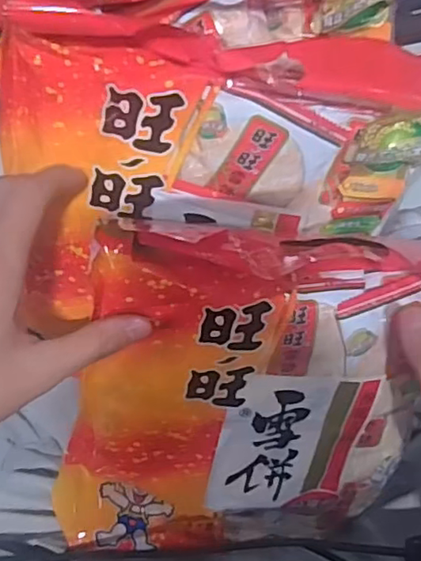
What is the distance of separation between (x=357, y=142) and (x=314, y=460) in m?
0.20

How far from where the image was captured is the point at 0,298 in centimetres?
24.9

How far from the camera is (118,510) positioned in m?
0.40

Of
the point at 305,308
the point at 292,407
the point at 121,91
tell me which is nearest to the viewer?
the point at 121,91

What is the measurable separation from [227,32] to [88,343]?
0.20 metres

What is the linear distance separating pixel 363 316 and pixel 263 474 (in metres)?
0.13

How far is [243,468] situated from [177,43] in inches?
9.99

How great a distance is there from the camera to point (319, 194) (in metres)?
0.36

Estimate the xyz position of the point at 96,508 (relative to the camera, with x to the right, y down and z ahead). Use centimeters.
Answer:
(-8.1, 16.2, 40.1)

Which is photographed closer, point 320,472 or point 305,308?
point 305,308

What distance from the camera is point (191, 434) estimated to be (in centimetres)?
36.4

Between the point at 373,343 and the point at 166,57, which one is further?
the point at 373,343

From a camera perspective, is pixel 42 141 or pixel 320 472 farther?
pixel 320 472

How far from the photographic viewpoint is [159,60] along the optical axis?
307 millimetres

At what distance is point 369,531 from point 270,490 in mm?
121

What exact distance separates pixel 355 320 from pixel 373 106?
11.7 cm

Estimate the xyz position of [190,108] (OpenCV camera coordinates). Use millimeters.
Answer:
(-11, -86, 309)

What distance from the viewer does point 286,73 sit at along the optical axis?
324 millimetres

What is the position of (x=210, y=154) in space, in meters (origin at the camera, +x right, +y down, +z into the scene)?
(-0.001, -0.066, 0.327)

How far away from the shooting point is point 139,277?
11.90 inches

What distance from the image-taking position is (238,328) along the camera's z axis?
0.33 meters

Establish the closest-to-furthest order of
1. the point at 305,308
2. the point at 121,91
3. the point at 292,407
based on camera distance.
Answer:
the point at 121,91
the point at 305,308
the point at 292,407

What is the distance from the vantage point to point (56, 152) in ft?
1.05
